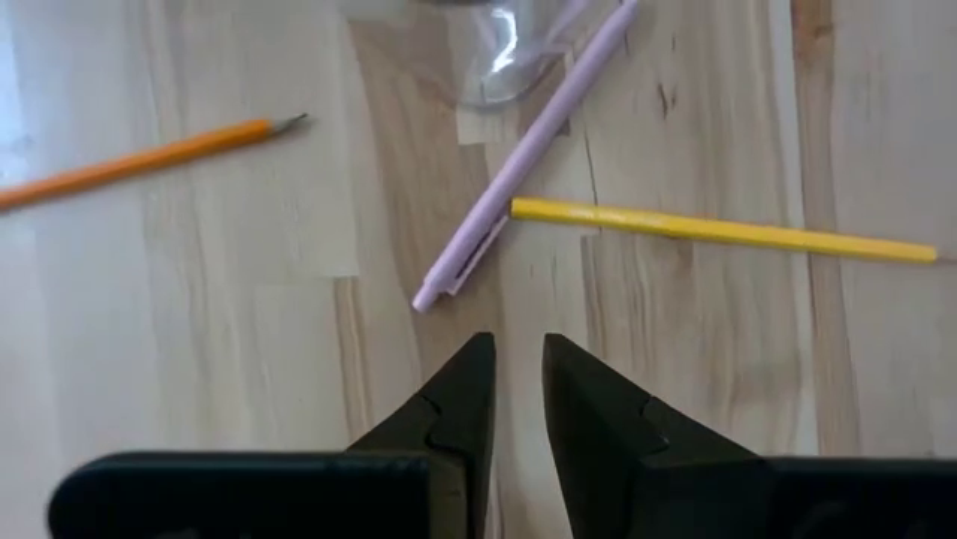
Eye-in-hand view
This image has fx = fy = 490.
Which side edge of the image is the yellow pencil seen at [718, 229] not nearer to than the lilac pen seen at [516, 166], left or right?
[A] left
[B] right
A
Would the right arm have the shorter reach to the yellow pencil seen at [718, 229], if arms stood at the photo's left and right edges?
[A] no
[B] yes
B
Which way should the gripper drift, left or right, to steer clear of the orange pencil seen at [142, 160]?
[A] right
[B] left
A
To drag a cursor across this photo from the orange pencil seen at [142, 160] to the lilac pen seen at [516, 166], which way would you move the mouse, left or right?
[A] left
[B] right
B
